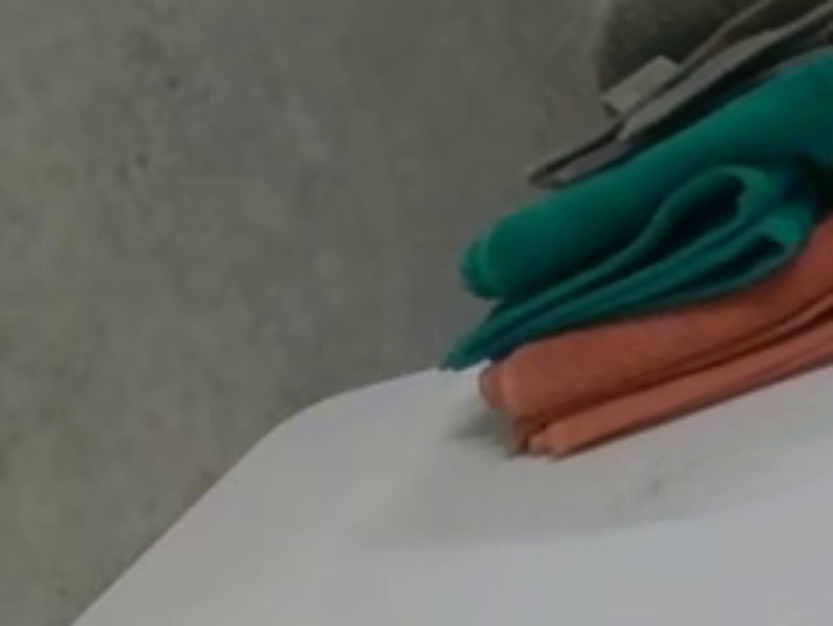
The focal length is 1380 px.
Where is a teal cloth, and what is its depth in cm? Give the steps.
Position in the image: (722, 201)
Edges: (637, 156), (710, 295)
Size in the image = √((710 − 637)² + (295 − 156)²) = 157 px
Real size ≈ 7.3 cm
Distance = focal length × real size / size in the image = 1380 × 7.3 / 157 = 64.2 cm
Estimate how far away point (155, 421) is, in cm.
91.4
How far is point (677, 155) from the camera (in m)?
0.62
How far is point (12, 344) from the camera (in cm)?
83.8
